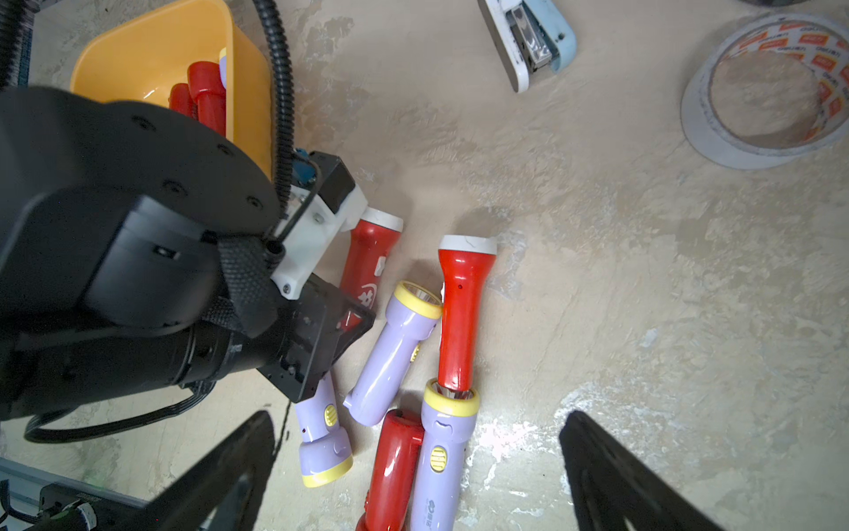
L/R offset to the tape roll at <770, 92> from the tips? Answer in a sentence.
Compared with the fingertips, the tape roll at <770, 92> sits off to the side by 26 cm right.
Would moving the gripper 30 cm in its pointing direction leave it still before the tape roll at <770, 92>?
no
What vertical offset, in the gripper frame, lies between the tape roll at <770, 92> and the gripper's approach axis? Answer in a sentence.
In the end effector frame, the vertical misalignment between the approach axis and the tape roll at <770, 92> is 9 cm up.
